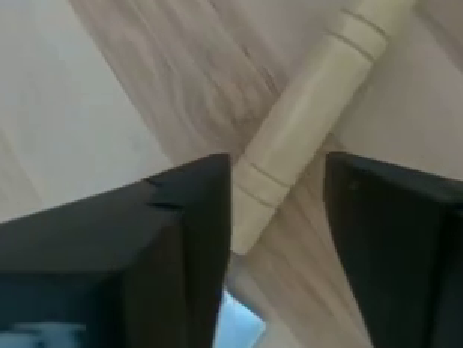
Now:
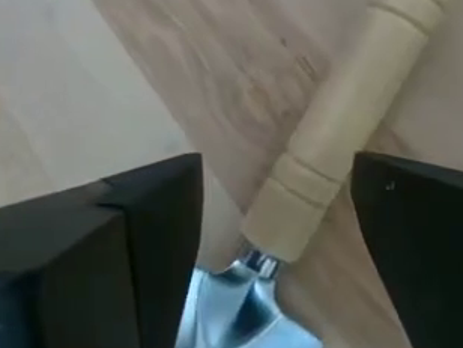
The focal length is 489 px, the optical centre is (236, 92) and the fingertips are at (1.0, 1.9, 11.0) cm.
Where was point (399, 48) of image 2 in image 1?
[348, 74]
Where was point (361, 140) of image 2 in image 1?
[311, 151]
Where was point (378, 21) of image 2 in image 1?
[332, 48]
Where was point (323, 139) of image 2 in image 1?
[278, 146]
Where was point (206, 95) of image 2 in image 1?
[173, 98]
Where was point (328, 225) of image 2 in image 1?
[276, 221]
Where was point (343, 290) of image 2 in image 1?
[286, 277]
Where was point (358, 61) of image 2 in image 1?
[314, 81]
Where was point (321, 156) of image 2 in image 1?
[274, 161]
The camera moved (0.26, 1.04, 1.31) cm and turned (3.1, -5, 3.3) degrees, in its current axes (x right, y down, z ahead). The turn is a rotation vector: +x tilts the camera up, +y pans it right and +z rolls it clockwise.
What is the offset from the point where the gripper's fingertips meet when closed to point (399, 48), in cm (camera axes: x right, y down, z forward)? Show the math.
Same point in image 1: (348, 74)
Lens distortion: small
With the camera's turn undone = (348, 74) rotated by (-3.1, 5, -3.3) degrees = (393, 93)
Disparity in y = 93 − 48 = 45 px
Pixels from centre = 93 − 92 = 1 px
Depth = (focal length × move down − pixels from centre × move ahead) / disparity = (489 × 1.04 − 1 × 1.31) / 45 = (508.56 − 1.31) / 45 = 507.25 / 45 = 11.3 cm
Right of the camera = (x − centre x) × depth / focal length = (399 − 236) × 11.3 / 489 = 3.8 cm
Down from the camera = (y − centre y) × depth / focal length = (48 − 92) × 11.3 / 489 = -1.0 cm
Offset = (right, down, depth) − fingertips = (3.8, -1.0, 11.3) − (1.0, 1.9, 11.0) = (2.8, -2.9, 0.3) cm
Between the fingers? no
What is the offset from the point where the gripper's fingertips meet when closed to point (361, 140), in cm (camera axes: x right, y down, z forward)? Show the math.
Same point in image 1: (311, 151)
Lens distortion: small
With the camera's turn undone = (311, 151) rotated by (-3.1, 5, -3.3) degrees = (360, 174)
Disparity in y = 174 − 140 = 34 px
Pixels from centre = 174 − 92 = 82 px
Depth = (focal length × move down − pixels from centre × move ahead) / disparity = (489 × 1.04 − 82 × 1.31) / 34 = (508.56 − 107.42) / 34 = 401.14 / 34 = 11.8 cm
Right of the camera = (x − centre x) × depth / focal length = (361 − 236) × 11.8 / 489 = 3.0 cm
Down from the camera = (y − centre y) × depth / focal length = (140 − 92) × 11.8 / 489 = 1.2 cm
Offset = (right, down, depth) − fingertips = (3.0, 1.2, 11.8) − (1.0, 1.9, 11.0) = (2.0, -0.7, 0.8) cm
Between the fingers? maybe
